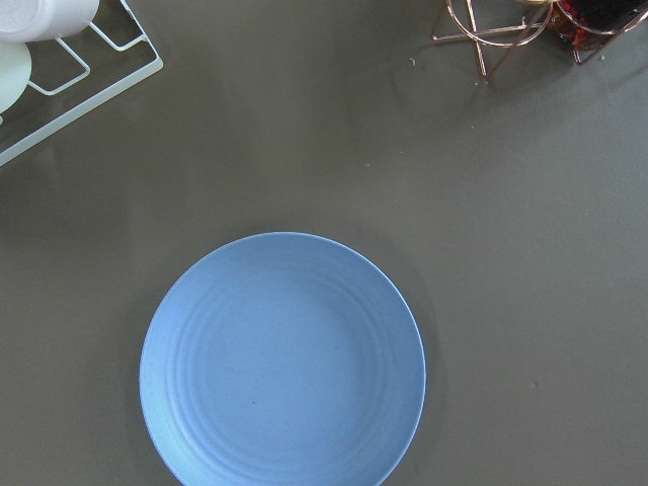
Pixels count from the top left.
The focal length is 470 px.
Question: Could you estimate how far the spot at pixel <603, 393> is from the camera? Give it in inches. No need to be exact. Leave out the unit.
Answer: 16

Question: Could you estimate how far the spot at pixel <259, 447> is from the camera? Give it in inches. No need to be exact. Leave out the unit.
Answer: 15

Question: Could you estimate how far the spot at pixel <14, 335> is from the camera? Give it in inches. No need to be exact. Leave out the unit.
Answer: 16

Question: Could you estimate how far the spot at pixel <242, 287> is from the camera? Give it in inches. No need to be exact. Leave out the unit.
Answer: 16

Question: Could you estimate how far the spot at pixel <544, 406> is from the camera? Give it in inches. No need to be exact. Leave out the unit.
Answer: 16

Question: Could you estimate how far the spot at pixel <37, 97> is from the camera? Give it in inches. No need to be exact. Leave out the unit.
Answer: 16

